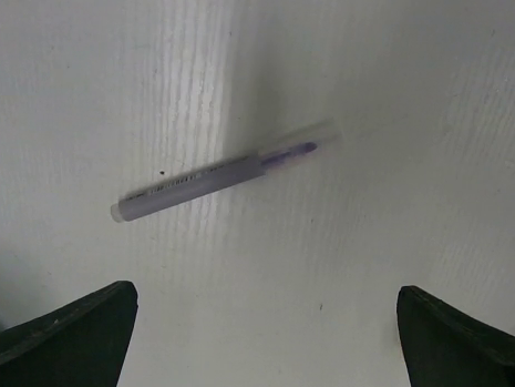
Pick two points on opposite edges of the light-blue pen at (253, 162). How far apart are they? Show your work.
True size ~ 12.2 cm
Endpoints: (113, 216), (338, 131)
Size in the image = sqrt((338 - 113)**2 + (216 - 131)**2) = 241 px
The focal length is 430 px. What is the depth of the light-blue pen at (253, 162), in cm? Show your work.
Depth = focal length * true size / size in the image = 430 * 12.2 / 241 = 21.8 cm
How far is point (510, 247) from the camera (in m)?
0.22
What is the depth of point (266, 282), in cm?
23.7
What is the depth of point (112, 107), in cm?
19.9
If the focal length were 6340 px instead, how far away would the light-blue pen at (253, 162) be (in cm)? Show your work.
Depth = focal length * true size / size in the image = 6340 * 12.2 / 241 = 320.9 cm
